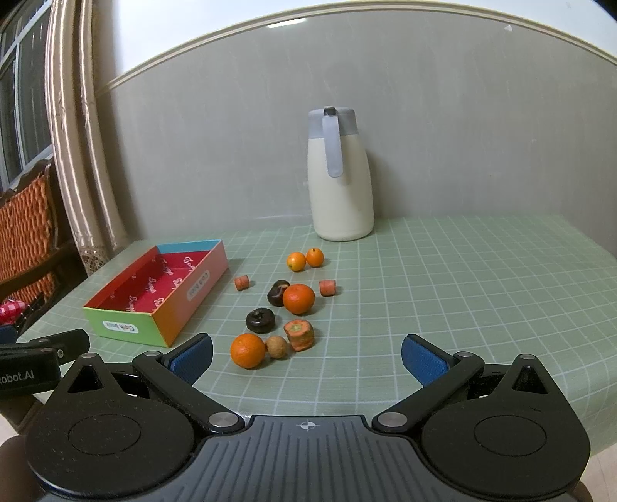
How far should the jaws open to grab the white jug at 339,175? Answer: about 4.7 inches
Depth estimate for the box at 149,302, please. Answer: about 17.9 inches
